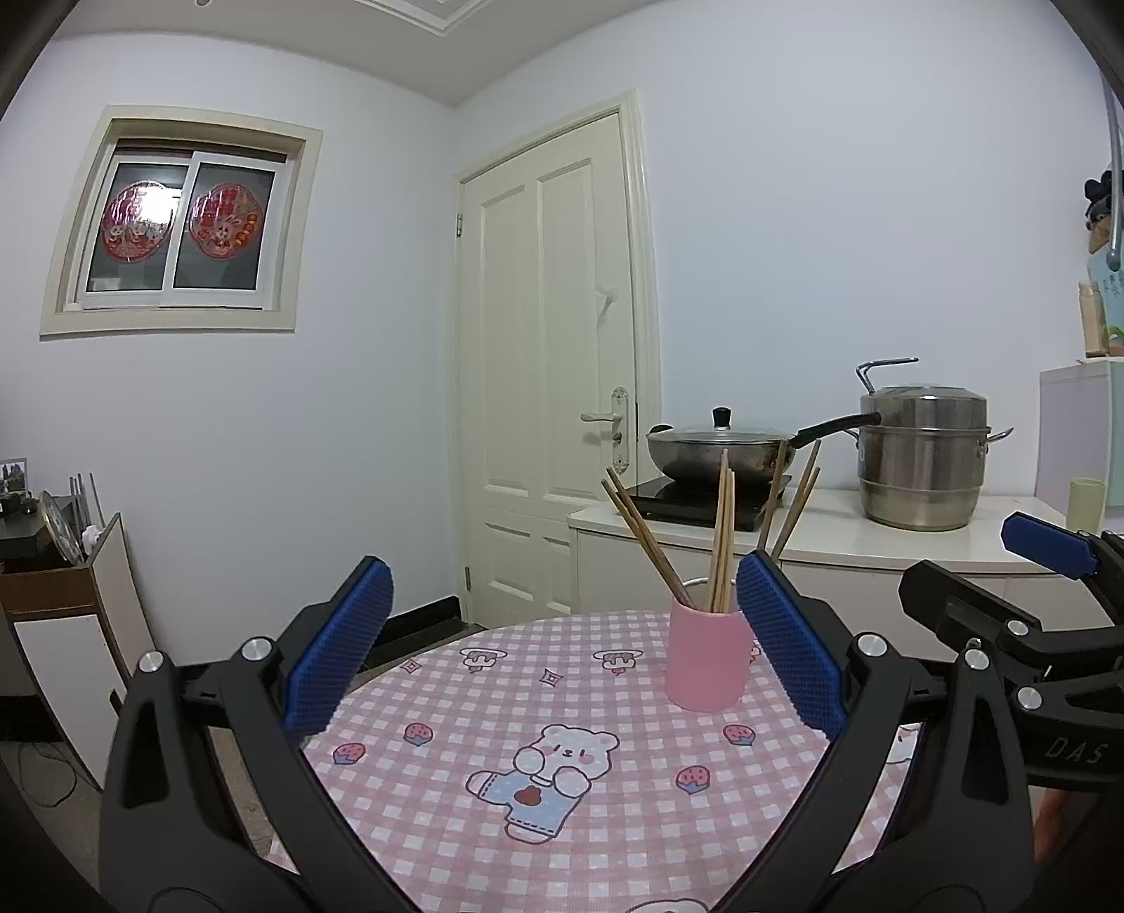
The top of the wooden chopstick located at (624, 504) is 204 millimetres above the table.
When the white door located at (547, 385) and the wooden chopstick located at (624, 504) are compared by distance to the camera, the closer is the wooden chopstick.
